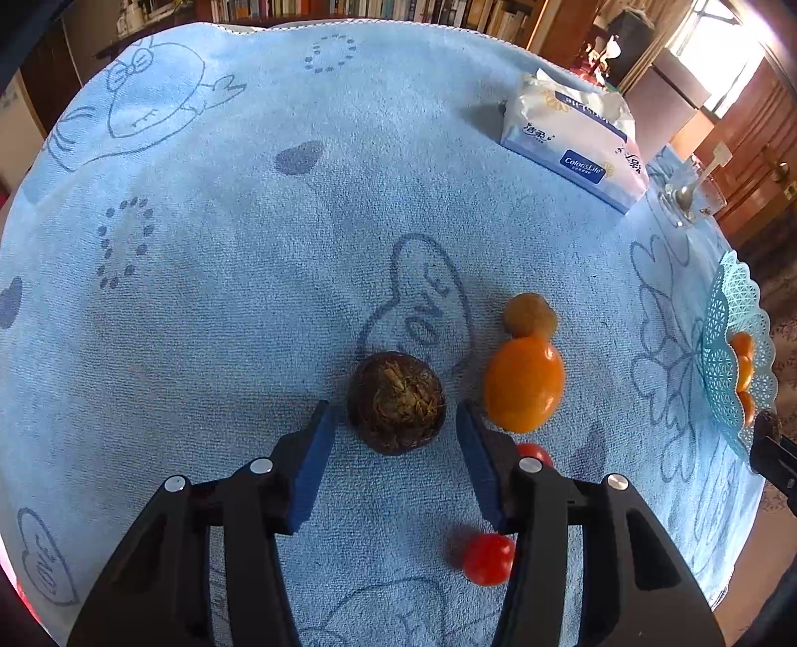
### After turning the image a quarter turn counterclockwise, would the orange fruit located at [522, 383] sit above or below the dark brown round fruit located at [396, 402]?
above

### Sliding the orange fruit located at [522, 383] straight sideways out of the frame, which way is the shorter trip, right or left?
right

### For someone standing across from the camera and looking straight back at it, is the dark brown round fruit located at [396, 402] to the left or right of the small tan fruit located at [529, 315]?
right

